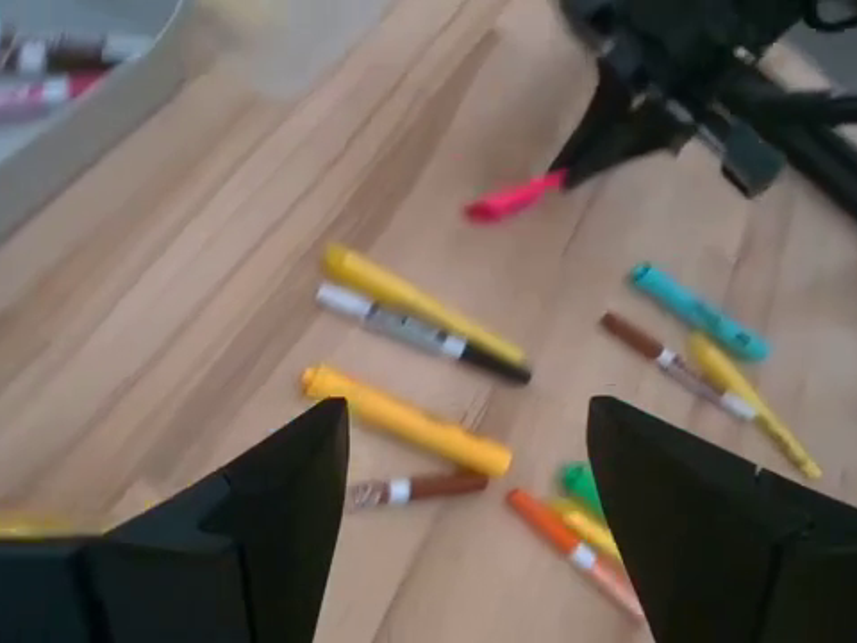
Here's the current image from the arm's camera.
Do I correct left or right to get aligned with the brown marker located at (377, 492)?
left
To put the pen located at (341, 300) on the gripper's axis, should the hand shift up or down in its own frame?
down
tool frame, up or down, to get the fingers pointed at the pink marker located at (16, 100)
up
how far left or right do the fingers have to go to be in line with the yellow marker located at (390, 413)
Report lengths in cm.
left by 2.7
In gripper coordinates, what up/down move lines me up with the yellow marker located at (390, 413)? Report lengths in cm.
down by 9.1
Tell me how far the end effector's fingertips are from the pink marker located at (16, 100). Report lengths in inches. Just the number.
12.5
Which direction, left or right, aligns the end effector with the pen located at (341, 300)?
left
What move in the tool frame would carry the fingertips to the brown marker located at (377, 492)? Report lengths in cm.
left by 3.3, down by 12.5, forward by 15.2
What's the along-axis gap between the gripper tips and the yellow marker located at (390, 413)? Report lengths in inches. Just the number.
6.8
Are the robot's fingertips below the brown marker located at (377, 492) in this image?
no
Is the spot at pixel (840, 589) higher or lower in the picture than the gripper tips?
lower
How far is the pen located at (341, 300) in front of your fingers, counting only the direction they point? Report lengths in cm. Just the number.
21.3
